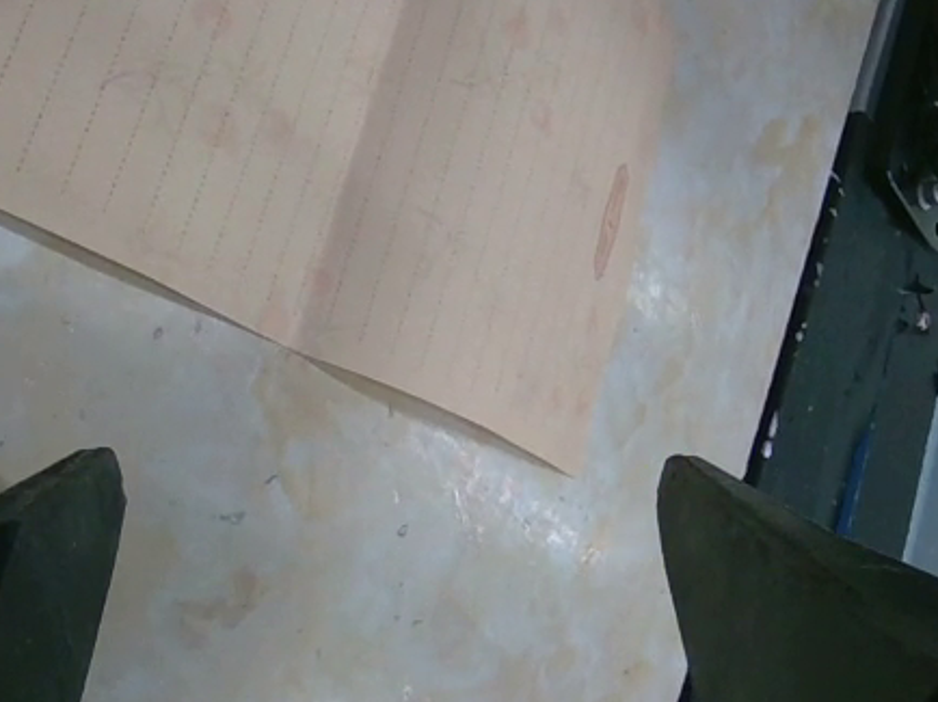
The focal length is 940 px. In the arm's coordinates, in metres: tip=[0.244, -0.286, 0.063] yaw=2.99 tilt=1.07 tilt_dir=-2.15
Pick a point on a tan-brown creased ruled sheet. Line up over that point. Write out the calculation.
Tan-brown creased ruled sheet: at (282, 63)
Spot straight below the gripper: (229, 467)
Offset right in the picture: about 0.008 m
Offset up in the picture: about 0.084 m
Picture right, in the arm's axes = (cos(yaw), sin(yaw)) = (cos(2.99), sin(2.99)) = (-0.989, 0.151)
Picture up, in the arm's axes = (-sin(yaw), cos(yaw)) = (-0.151, -0.989)
Move = offset right * picture right + offset up * picture up = 0.008 * (-0.989, 0.151) + 0.084 * (-0.151, -0.989) = (-0.021, -0.082) m
New position = tip + move = (0.244, -0.286) + (-0.021, -0.082) = (0.223, -0.368) m
Distance to move = sqrt((-0.021)^2 + (-0.082)^2) = 0.085 m
Lined up to begin with (within 0.02 m)? 0.085 >= 0.02, so no
